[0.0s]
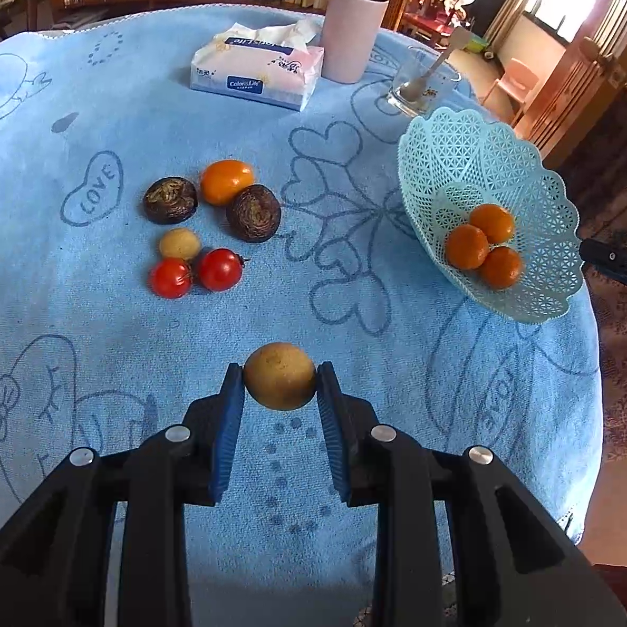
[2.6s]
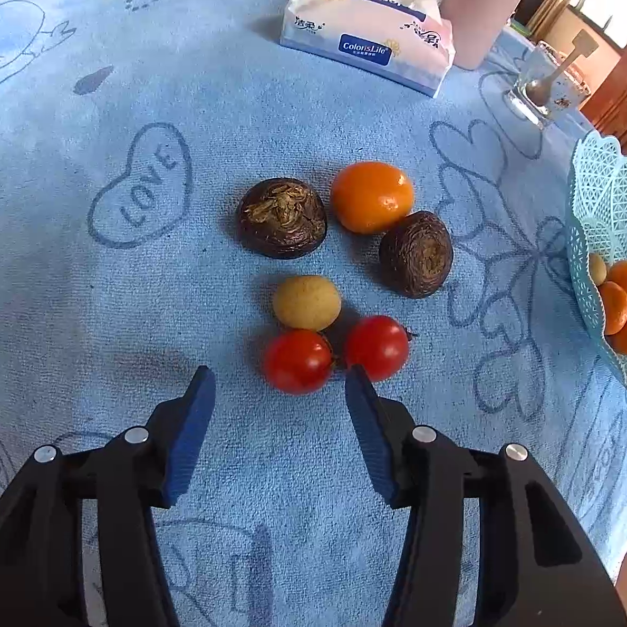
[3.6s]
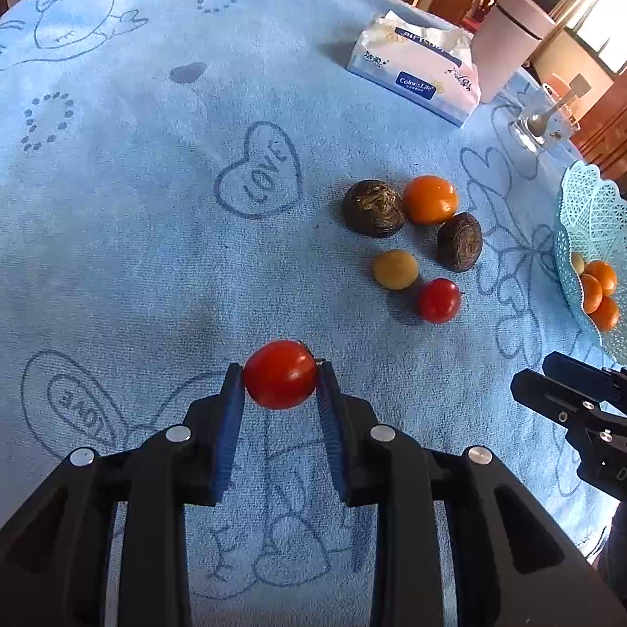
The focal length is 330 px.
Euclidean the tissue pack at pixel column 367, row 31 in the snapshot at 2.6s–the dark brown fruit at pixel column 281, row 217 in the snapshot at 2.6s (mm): 163
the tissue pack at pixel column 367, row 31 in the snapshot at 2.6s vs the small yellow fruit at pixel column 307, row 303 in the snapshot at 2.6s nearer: small yellow fruit
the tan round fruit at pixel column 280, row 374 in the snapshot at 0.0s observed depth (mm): 109
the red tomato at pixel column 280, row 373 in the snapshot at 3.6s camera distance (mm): 113
